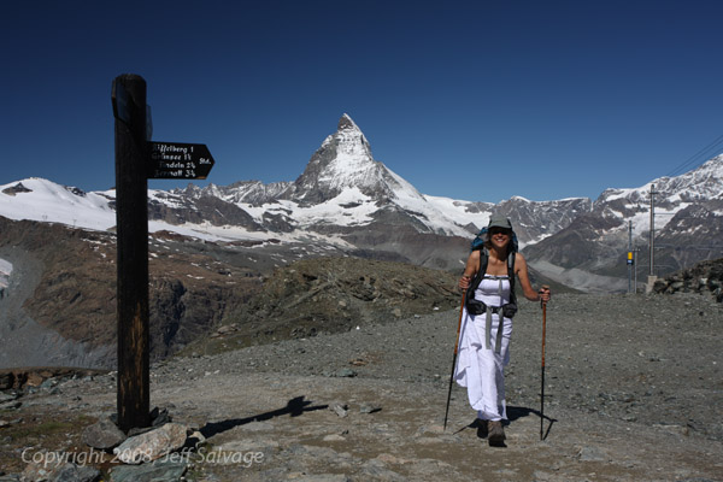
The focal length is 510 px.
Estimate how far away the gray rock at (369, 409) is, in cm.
788.7
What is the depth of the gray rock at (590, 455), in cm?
557.0
